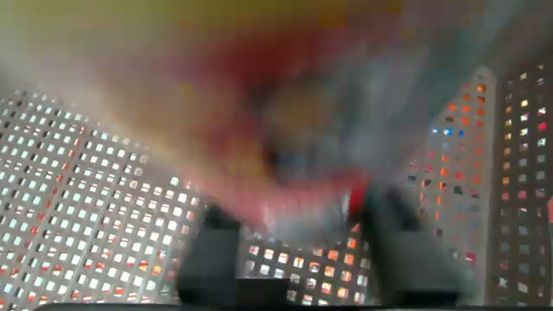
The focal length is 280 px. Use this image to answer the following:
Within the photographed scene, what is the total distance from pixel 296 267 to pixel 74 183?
18.5 centimetres

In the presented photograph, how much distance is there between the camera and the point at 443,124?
0.697 ft

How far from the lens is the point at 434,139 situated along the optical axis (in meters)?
0.21

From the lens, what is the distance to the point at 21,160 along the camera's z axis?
0.23 metres

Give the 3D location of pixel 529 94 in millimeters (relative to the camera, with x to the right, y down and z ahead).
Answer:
(174, -44, 191)

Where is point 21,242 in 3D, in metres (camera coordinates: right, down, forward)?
(-0.197, 0.064, 0.216)

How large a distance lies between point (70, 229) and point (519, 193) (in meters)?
0.32

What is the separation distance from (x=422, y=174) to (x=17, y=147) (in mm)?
325

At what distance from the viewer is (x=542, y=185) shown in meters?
0.17

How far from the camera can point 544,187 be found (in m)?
0.17

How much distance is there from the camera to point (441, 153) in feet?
0.68

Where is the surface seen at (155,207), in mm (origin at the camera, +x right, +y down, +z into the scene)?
(-91, 37, 213)

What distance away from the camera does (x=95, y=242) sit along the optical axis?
8.32 inches

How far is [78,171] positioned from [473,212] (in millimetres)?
300

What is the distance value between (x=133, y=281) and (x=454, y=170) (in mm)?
247

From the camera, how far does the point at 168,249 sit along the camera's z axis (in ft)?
0.68

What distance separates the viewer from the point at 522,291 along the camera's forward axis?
0.16m

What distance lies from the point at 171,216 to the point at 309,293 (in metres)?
0.11
